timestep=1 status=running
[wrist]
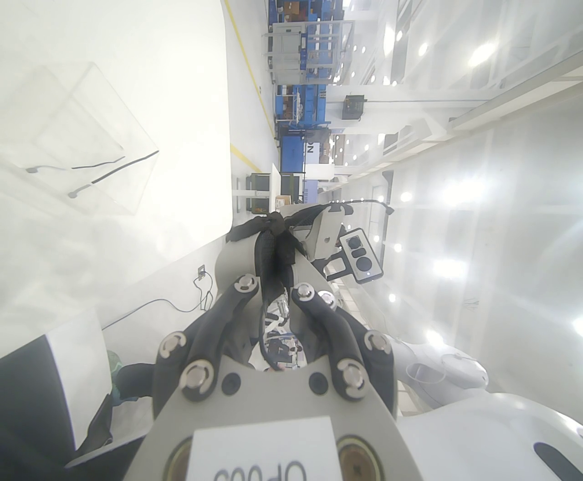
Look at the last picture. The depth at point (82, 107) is 19 cm.
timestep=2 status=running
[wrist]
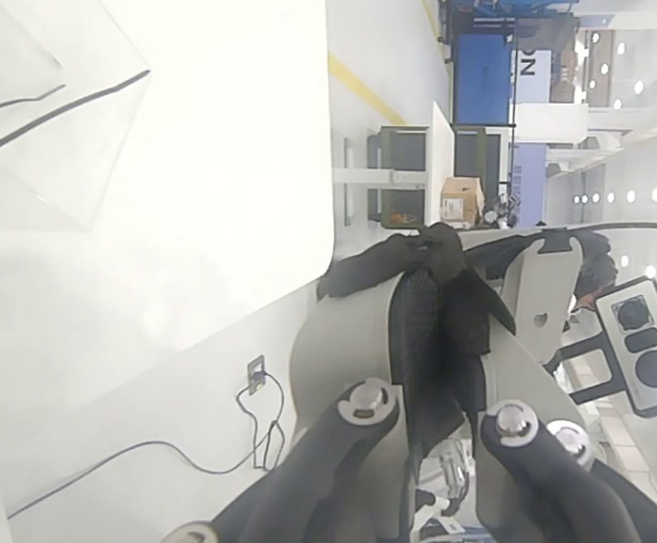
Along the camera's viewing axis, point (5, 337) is 26 cm out.
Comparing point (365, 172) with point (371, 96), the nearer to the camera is point (365, 172).
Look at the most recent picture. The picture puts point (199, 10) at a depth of 39 cm.
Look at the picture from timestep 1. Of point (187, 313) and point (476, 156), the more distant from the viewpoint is point (476, 156).
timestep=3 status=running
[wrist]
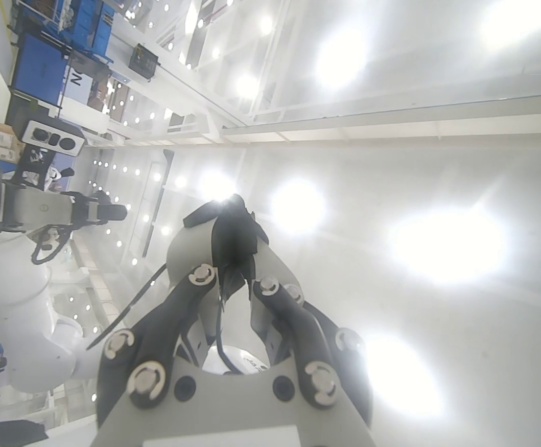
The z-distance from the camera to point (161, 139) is 597 cm.
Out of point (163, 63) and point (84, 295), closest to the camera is point (163, 63).
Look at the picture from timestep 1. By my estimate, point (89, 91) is 20 cm from the camera.
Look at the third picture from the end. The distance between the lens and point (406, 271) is 529 cm.
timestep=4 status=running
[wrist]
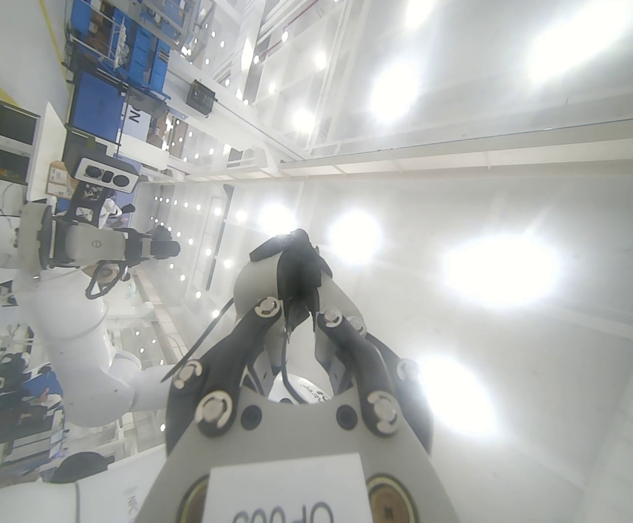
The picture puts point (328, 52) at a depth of 506 cm.
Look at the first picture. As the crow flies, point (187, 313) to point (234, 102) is 248 cm.
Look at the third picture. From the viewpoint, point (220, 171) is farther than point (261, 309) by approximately 586 cm.
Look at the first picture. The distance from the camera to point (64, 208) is 18 cm.
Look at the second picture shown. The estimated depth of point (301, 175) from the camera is 57 cm.
